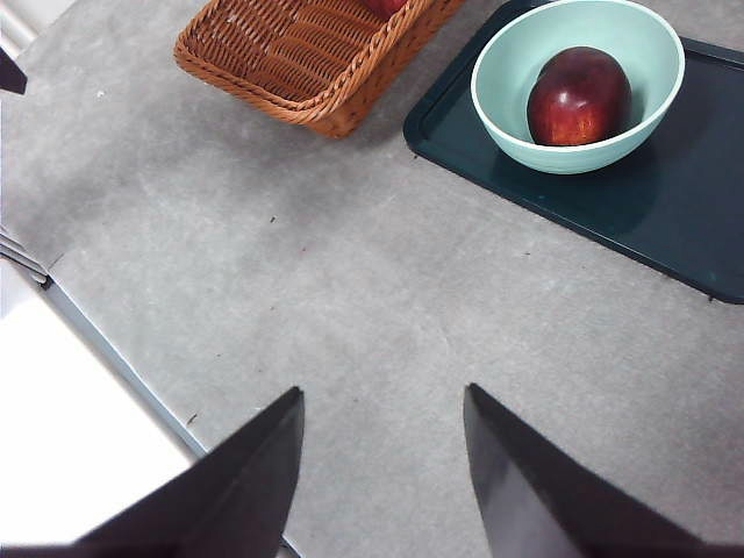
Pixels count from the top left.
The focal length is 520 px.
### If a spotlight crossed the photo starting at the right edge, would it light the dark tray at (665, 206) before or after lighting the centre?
Before

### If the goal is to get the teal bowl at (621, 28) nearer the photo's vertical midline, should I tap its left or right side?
Right

